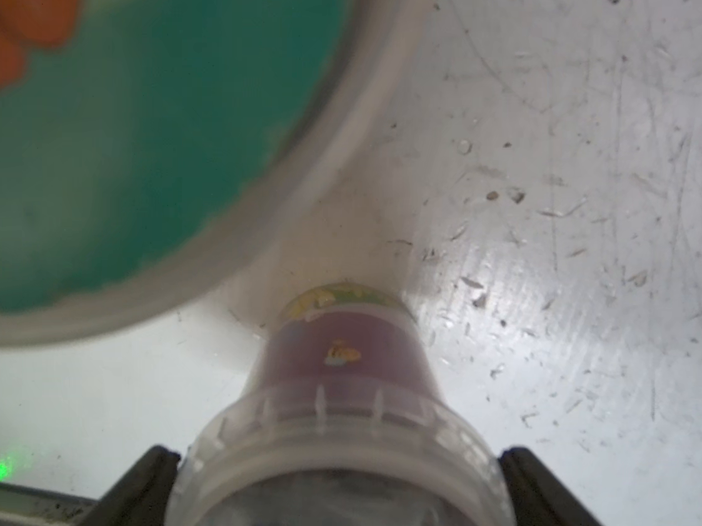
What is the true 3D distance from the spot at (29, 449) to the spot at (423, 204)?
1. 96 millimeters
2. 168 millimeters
2.
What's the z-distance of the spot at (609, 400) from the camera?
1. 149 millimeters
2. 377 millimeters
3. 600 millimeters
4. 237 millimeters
1.
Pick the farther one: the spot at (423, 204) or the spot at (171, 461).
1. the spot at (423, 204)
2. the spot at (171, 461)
1.
